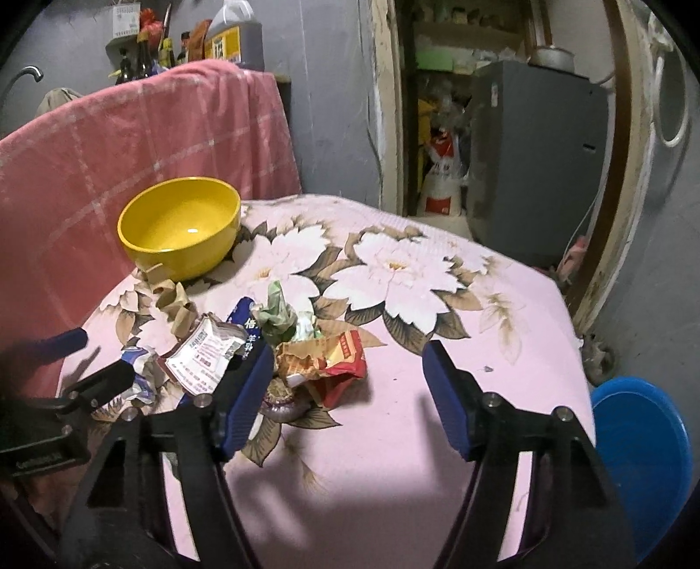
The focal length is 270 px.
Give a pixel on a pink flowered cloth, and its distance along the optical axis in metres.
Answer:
[397,409], 0.150 metres

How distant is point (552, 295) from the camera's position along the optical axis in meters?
0.23

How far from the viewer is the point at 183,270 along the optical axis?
0.695 feet

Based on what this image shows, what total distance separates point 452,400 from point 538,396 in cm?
11.6

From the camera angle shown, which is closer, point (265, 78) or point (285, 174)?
point (265, 78)

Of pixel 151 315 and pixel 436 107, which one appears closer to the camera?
pixel 151 315

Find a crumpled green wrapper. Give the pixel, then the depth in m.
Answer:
[277,315], 0.173 m

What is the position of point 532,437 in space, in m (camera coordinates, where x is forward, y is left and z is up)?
(0.057, -0.055, -0.046)

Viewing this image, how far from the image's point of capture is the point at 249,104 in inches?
14.94

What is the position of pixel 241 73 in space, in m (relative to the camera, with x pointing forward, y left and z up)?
(0.337, 0.189, 0.369)

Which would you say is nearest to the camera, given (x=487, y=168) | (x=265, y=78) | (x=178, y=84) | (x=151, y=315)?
(x=151, y=315)

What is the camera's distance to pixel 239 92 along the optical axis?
1.127 feet

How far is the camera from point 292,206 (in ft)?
1.06

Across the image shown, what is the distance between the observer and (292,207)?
1.046ft

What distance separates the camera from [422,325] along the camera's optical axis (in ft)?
0.62

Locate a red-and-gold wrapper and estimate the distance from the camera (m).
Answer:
[337, 360], 0.137 m

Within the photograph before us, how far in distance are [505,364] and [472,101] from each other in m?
1.36

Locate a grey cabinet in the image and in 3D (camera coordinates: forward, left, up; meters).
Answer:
(534,153), at (0.711, -0.661, 0.460)

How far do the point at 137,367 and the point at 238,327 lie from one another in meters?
0.09

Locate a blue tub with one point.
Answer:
[644,460]

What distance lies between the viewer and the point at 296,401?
151 mm

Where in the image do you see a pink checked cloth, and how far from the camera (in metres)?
(131,144), 0.207 metres

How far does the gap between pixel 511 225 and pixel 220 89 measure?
1045 mm
